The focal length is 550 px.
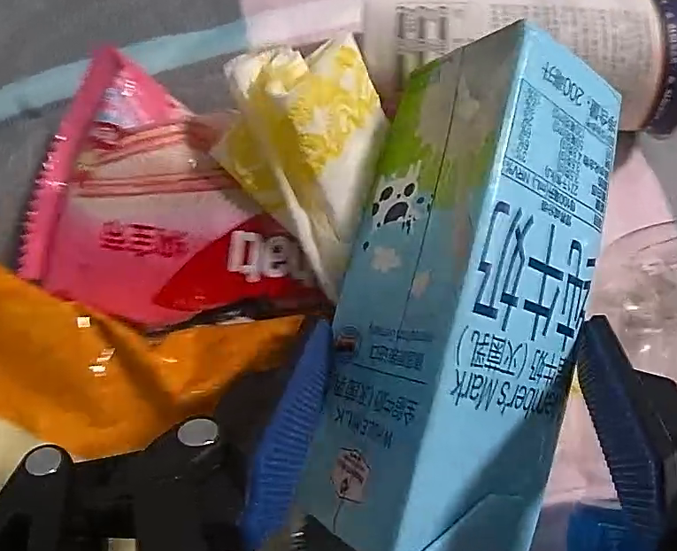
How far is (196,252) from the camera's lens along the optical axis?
0.13m

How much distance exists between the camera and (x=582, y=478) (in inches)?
5.66

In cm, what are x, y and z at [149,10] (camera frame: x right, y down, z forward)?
(-8.4, -10.5, 19.8)

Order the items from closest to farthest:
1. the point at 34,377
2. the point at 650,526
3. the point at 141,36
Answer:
the point at 650,526
the point at 34,377
the point at 141,36

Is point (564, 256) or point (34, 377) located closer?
point (564, 256)

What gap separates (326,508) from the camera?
0.11 metres

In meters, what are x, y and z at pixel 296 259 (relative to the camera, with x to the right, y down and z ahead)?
(-0.010, -0.004, 0.131)

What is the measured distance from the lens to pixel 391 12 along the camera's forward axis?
0.14 metres

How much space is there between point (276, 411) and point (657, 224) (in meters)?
0.15

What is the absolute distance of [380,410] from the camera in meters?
0.10

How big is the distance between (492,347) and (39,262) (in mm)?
118

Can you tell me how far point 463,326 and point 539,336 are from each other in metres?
0.02

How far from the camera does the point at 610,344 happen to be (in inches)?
3.86

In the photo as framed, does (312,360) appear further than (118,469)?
Yes

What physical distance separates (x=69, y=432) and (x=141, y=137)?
81mm

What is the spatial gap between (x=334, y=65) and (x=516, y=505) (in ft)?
0.34

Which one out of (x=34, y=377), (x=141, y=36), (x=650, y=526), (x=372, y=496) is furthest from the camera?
(x=141, y=36)

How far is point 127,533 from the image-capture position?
7.5 cm

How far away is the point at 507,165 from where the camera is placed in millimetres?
100

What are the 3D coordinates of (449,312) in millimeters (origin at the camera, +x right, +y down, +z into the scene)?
(20, 7, 97)

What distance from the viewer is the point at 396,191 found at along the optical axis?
0.12 meters

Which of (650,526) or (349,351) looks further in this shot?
(349,351)

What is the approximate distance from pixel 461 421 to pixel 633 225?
0.12 metres
